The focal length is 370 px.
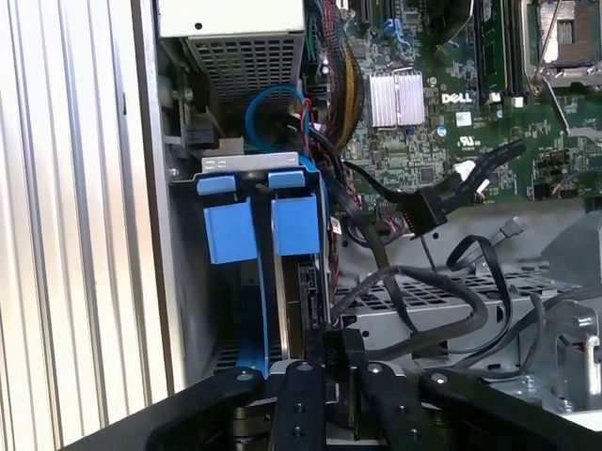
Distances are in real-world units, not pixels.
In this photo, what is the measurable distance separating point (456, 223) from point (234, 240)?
0.23 metres

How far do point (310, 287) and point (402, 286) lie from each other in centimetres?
14.8

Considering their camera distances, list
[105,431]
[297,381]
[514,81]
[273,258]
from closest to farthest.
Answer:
[105,431] → [297,381] → [273,258] → [514,81]

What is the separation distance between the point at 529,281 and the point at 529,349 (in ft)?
0.26

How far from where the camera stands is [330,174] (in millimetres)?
227

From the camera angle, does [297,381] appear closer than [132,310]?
Yes

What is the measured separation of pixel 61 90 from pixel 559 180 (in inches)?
17.08

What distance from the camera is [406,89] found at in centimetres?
30.0

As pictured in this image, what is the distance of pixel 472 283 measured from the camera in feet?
0.97

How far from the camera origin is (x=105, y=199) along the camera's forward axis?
0.32 meters

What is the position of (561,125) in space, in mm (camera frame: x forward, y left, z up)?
(294, -207, 84)

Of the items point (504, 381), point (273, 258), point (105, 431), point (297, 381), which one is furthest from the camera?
point (504, 381)

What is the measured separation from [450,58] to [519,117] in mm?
79

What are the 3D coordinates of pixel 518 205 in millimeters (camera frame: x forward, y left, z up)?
(327, -193, 22)

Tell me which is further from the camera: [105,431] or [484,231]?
[484,231]

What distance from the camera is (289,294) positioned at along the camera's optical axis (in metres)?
0.18

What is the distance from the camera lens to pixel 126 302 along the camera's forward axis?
32.2 cm

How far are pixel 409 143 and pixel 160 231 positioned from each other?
226 millimetres

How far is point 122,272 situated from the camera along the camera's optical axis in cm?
32.1

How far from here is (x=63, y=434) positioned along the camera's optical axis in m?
0.32

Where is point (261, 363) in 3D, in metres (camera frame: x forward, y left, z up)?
(0.215, 0.024, -0.077)

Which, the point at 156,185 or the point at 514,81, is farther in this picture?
the point at 514,81

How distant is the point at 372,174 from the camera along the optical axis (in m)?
0.31
